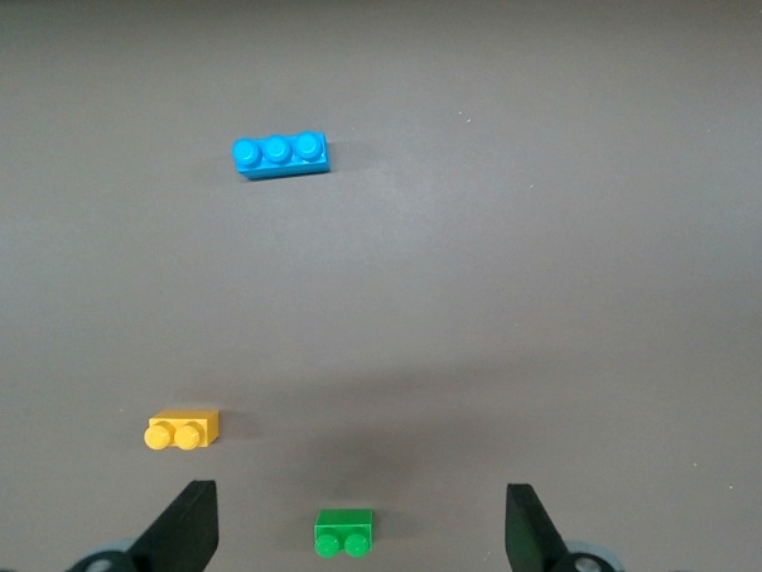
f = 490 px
### Is the tool center point of the end effector to the right of the longer blue block at column 278, row 154?
yes

### In the camera image, which side of the yellow block at column 187, row 429 is the gripper on: left or right?
right

### With respect to the yellow block at column 187, row 429, is the green two-stud block at column 342, row 529 on the right or the left as seen in the photo?
right

### Should the gripper move up or down in the image if it needs to get away from the longer blue block at column 278, row 154?
down

### Relative to the photo, should the green two-stud block at column 342, row 529 be pushed down or up so it arrives at the yellow block at column 187, row 429?
up

